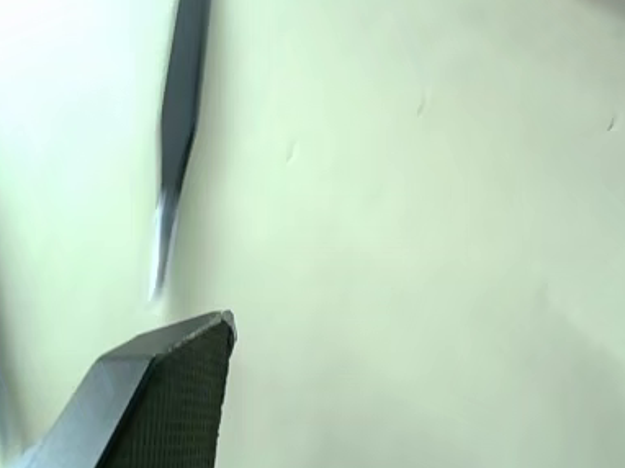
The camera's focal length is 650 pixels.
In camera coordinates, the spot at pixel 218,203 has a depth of 15.1 cm.
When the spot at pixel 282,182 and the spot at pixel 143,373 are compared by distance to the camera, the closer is the spot at pixel 143,373.
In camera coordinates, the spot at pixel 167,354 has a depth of 7.8 cm.
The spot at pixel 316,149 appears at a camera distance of 15.7 cm.
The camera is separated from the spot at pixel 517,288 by 13.0 cm.
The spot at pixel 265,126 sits 16.1 cm from the camera.
